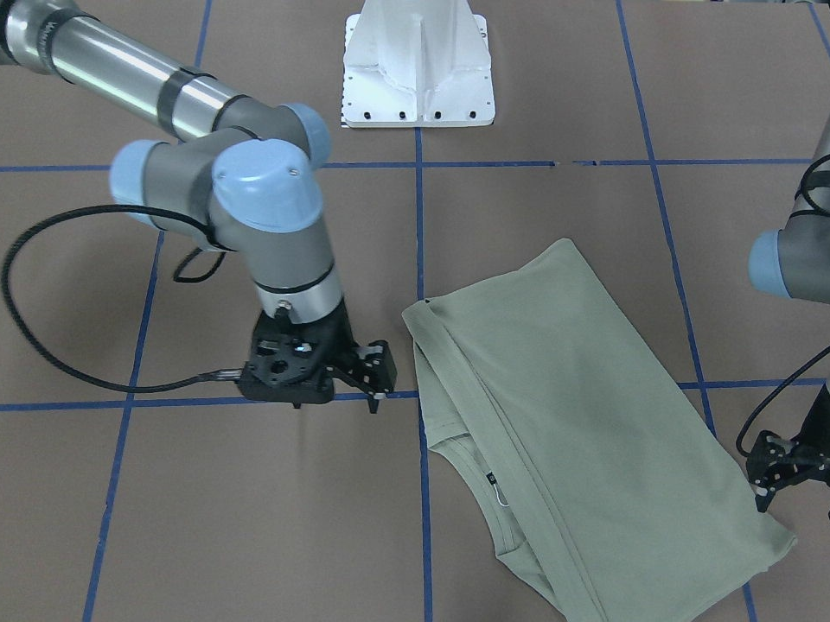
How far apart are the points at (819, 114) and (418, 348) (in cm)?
85.4
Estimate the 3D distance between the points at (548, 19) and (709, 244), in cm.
54.9
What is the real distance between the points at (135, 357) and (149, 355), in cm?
1.9
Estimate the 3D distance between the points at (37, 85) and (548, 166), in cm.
89.3
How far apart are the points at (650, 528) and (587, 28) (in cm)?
91.0
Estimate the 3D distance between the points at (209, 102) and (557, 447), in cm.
58.8
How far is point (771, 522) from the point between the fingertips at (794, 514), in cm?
10.2
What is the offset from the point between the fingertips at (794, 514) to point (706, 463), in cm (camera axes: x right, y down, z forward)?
-5.5, -3.0, 11.1
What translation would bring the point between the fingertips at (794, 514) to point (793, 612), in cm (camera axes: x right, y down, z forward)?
3.2, 14.2, 6.1
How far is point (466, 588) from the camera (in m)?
0.732
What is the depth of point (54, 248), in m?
0.899
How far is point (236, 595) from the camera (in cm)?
72.2
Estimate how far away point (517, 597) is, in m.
0.729
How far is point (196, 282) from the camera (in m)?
0.882
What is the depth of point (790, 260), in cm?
65.2
